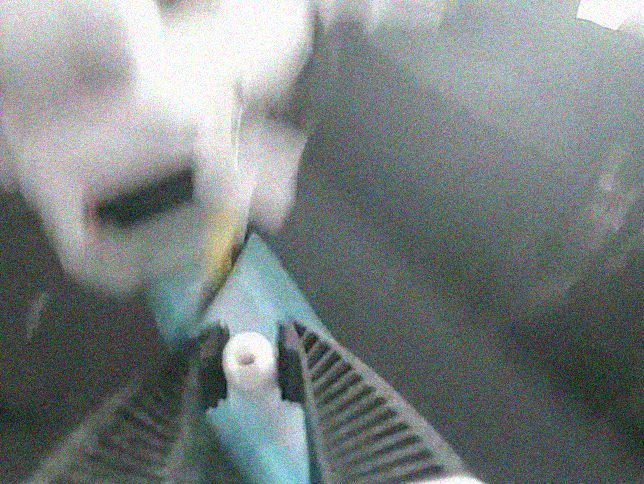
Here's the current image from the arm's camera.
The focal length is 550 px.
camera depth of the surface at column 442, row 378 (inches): 16.7
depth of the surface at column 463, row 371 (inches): 17.5
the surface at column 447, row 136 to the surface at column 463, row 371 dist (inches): 15.8
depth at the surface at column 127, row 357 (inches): 11.8
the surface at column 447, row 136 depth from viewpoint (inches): 29.8
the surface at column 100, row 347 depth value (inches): 11.7
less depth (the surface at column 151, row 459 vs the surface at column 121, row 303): surface at column 151, row 459
